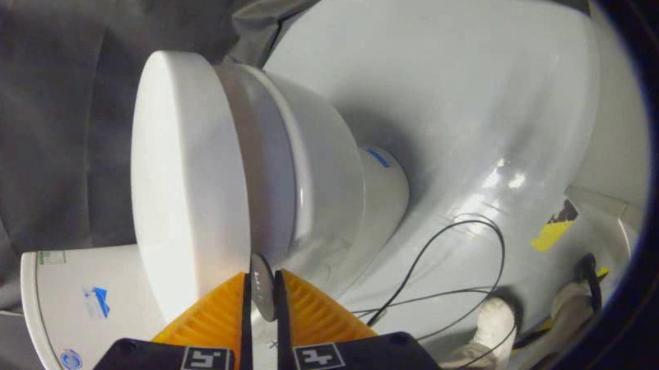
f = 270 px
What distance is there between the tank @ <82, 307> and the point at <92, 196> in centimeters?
72.8
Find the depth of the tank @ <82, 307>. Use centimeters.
27.2
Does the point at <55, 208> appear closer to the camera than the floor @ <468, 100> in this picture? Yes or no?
no
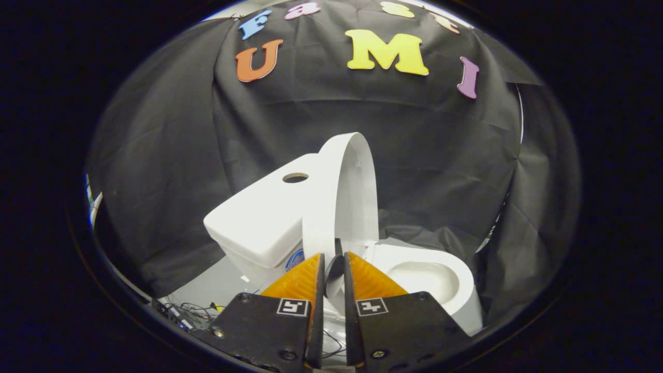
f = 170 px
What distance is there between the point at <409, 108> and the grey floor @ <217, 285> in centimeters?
152.4
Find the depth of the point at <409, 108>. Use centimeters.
70.4
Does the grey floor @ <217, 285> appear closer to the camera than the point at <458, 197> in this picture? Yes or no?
yes
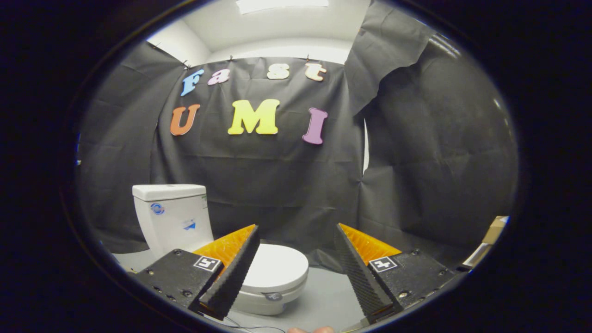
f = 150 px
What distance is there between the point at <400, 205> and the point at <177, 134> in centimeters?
175.8
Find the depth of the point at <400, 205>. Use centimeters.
58.0
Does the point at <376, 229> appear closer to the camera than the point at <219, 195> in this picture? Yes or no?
yes
